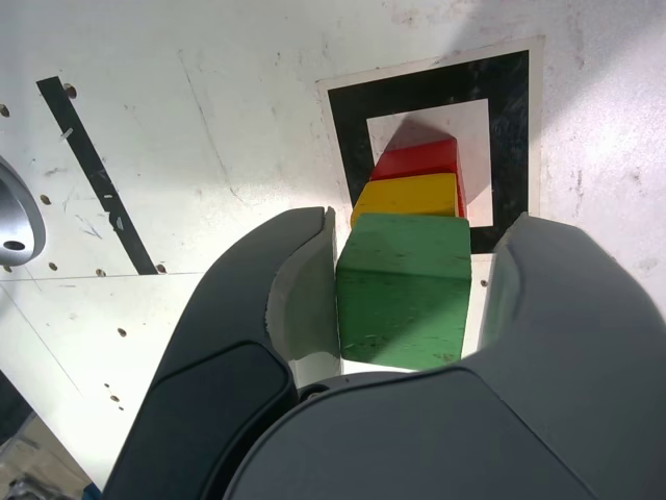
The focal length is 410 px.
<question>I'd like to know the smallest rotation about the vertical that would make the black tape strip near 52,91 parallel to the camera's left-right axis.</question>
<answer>76 degrees</answer>
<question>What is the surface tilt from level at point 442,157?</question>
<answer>88 degrees</answer>
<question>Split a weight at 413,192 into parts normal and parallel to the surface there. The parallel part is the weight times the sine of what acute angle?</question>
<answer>85 degrees</answer>
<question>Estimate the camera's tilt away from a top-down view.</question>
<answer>34 degrees</answer>
